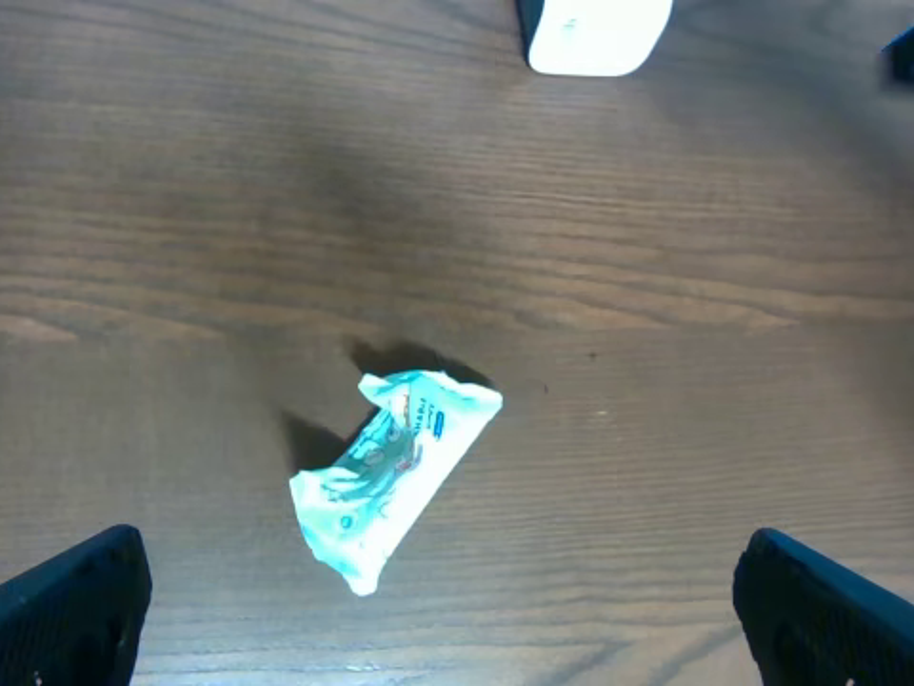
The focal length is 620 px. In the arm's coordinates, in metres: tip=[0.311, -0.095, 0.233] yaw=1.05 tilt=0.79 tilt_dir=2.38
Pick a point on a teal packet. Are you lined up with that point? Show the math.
Teal packet: pixel (360, 498)
Spot straight below the gripper: (333, 543)
Gap right in the picture ≈ 0.012 m
Gap up in the picture ≈ 0.021 m
Picture right, in the arm's axes = (cos(yaw), sin(yaw)) = (cos(1.05), sin(1.05)) = (0.498, 0.867)
Picture up, in the arm's axes = (-sin(yaw), cos(yaw)) = (-0.867, 0.498)
Move = gap right · picture right + gap up · picture up = 0.012 · (0.498, 0.867) + 0.021 · (-0.867, 0.498) = (-0.012, 0.021) m
New position = tip + move = (0.311, -0.095) + (-0.012, 0.021) = (0.299, -0.074) m
Length of the move = √((-0.012)² + 0.021²) = 0.024 m
Lined up (within 0.02 m)? 0.024 ≥ 0.02, so no
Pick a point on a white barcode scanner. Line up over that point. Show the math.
White barcode scanner: pixel (589, 37)
Spot straight below the gripper: (333, 543)
Gap right in the picture ≈ 0.147 m
Gap up in the picture ≈ 0.316 m
Picture right, in the arm's axes = (cos(yaw), sin(yaw)) = (cos(1.05), sin(1.05)) = (0.498, 0.867)
Picture up, in the arm's axes = (-sin(yaw), cos(yaw)) = (-0.867, 0.498)
Move = gap right · picture right + gap up · picture up = 0.147 · (0.498, 0.867) + 0.316 · (-0.867, 0.498) = (-0.201, 0.285) m
New position = tip + move = (0.311, -0.095) + (-0.201, 0.285) = (0.110, 0.190) m
Length of the move = √((-0.201)² + 0.285²) = 0.349 m
Lined up to begin with (within 0.02 m)? 0.349 ≥ 0.02, so no
